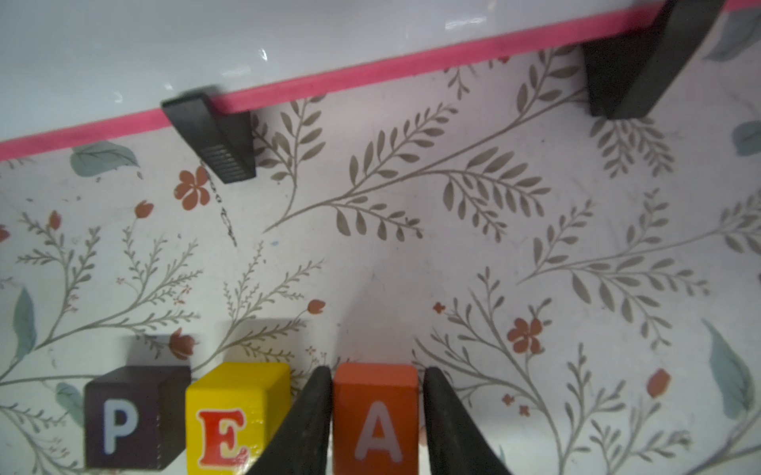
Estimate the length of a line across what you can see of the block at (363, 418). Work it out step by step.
Real span ~ 2.8 cm
Endpoints: (334, 418), (418, 419)
Span in the image = sqrt((418 - 334)**2 + (419 - 418)**2) = 84 px
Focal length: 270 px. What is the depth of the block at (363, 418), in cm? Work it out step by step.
Distance from the camera = focal length * real span / span in the image = 270 * 2.8 / 84 = 9.0 cm
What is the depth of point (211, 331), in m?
0.11
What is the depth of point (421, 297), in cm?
10.3
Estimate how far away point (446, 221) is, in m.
0.10
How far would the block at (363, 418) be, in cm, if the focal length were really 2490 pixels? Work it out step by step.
Distance from the camera = focal length * real span / span in the image = 2490 * 2.8 / 84 = 83.0 cm
